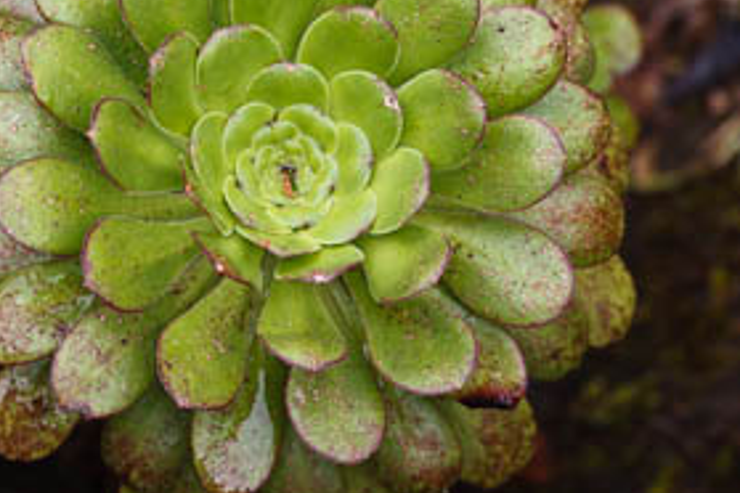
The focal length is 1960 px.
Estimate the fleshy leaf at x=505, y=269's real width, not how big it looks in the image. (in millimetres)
22mm.
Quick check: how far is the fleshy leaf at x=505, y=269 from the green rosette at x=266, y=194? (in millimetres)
58mm.
